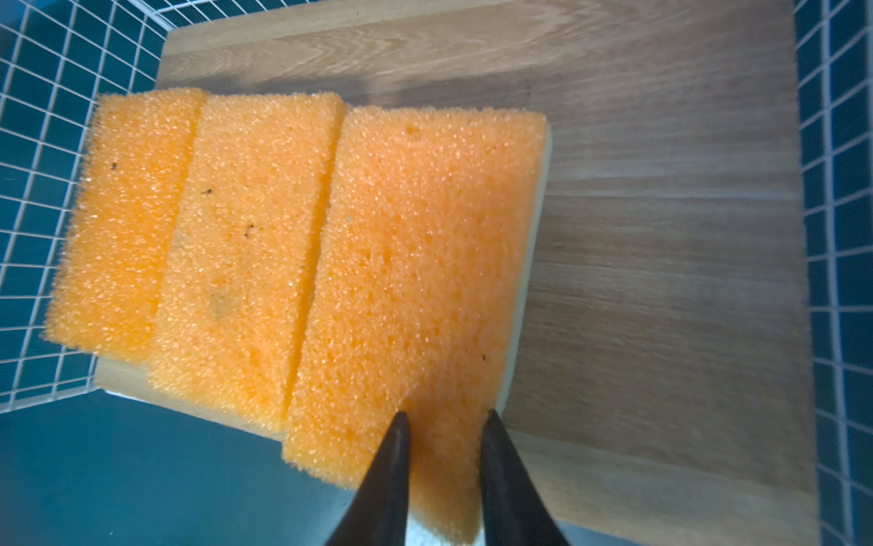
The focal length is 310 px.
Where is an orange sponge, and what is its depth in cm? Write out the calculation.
Position in the image: (428, 241)
Edges: (315, 294), (517, 331)
Span in the image = sqrt((517 - 315)^2 + (331 - 294)^2) = 205 px
Actual span ≈ 6.9 cm
Distance = focal length * actual span / span in the image = 310 * 6.9 / 205 = 10.4 cm
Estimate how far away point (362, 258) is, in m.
0.103
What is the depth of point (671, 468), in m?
0.099
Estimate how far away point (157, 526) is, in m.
0.164
